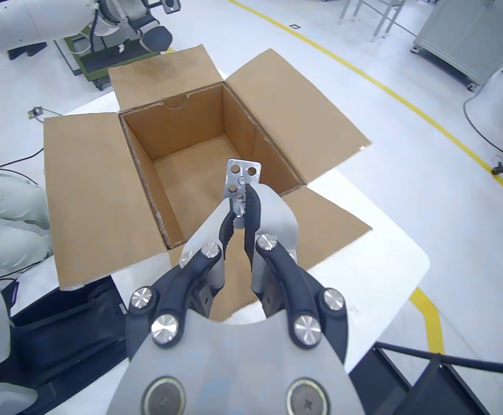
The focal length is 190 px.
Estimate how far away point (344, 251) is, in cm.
42.1
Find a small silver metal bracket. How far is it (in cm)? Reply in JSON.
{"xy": [241, 172], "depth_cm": 13.9}
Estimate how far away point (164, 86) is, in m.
0.389
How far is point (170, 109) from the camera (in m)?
0.396
